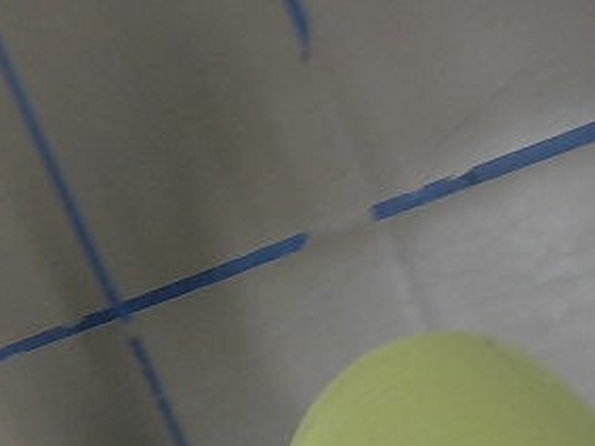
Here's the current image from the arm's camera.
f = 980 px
- For pixel column 490, row 156 and pixel column 15, row 383, whose distance to the camera is larger?
- Pixel column 15, row 383.
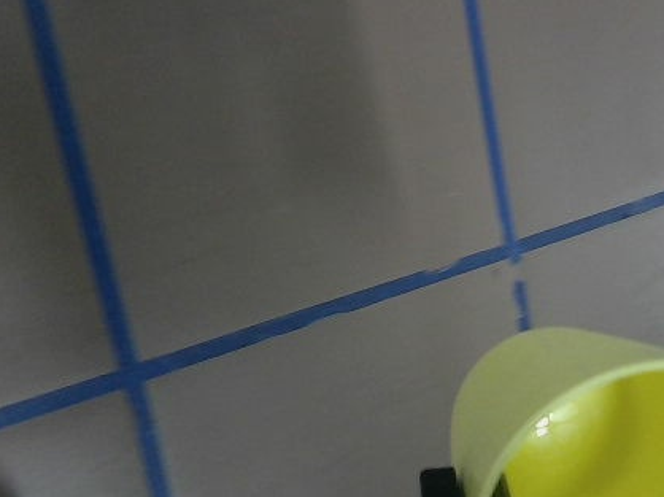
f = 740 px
- For pixel column 499, row 366 and pixel column 5, row 404, whose distance to the camera is larger?
- Pixel column 5, row 404.
